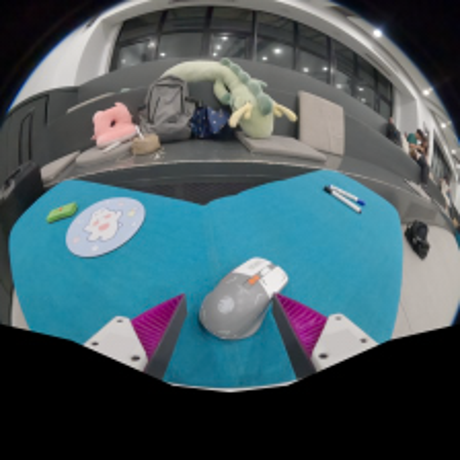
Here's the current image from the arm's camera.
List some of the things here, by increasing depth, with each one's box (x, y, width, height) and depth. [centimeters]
- gray computer mouse: [199, 257, 89, 82]; 14.9 cm
- round blue mouse pad: [66, 197, 80, 60]; 29.1 cm
- beige pouch: [131, 133, 29, 21]; 71.9 cm
- green dragon plush toy: [162, 57, 136, 81]; 76.7 cm
- gray backpack: [140, 76, 55, 66]; 80.1 cm
- pink plush pillow: [92, 103, 44, 45]; 80.9 cm
- beige cushion: [236, 131, 91, 31]; 85.7 cm
- dark blue bag: [191, 107, 39, 33]; 90.7 cm
- beige cushion: [298, 92, 47, 64]; 105.5 cm

